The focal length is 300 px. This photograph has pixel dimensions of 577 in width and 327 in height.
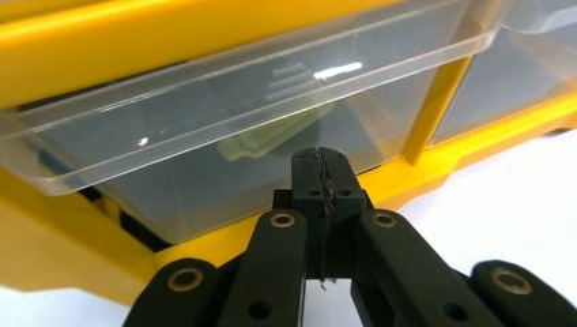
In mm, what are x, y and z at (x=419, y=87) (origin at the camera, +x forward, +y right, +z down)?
(104, 46, -27)

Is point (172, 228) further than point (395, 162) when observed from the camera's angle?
No

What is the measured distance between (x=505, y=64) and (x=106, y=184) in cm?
14.1

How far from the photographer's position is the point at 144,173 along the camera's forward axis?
8.4cm

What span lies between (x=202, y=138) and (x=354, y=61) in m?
0.039

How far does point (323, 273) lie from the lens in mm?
83

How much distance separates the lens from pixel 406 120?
0.117m

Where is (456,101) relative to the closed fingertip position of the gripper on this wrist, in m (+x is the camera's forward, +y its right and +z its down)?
(0.001, 0.056, -0.032)

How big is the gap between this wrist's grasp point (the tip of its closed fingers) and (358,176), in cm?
3.1

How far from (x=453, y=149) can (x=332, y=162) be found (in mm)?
83

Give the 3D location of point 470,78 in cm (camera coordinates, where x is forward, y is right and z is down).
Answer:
(10.6, 6.5, -3.1)

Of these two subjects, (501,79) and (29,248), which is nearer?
(29,248)

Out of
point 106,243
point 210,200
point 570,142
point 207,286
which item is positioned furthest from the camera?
point 570,142

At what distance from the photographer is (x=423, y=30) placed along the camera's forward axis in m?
0.071

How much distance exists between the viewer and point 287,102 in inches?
2.61

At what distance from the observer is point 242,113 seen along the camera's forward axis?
0.066 metres

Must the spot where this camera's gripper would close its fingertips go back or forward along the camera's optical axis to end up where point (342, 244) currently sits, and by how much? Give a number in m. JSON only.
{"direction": "back", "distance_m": 0.032}

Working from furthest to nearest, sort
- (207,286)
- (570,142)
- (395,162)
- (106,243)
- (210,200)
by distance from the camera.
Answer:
(570,142), (395,162), (210,200), (106,243), (207,286)

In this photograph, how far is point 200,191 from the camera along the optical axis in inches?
3.96

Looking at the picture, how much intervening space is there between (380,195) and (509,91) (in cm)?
7.2

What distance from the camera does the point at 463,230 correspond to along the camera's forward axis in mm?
144

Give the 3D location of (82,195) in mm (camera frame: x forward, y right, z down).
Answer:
(79, -55, 9)

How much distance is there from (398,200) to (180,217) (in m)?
0.096

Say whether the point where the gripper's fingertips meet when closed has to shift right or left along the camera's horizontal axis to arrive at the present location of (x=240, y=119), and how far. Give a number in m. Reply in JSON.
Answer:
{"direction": "left", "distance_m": 0.020}

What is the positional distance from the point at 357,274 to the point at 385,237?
1.7 centimetres

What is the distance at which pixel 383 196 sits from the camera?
13.0 cm

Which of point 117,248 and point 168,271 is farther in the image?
point 117,248
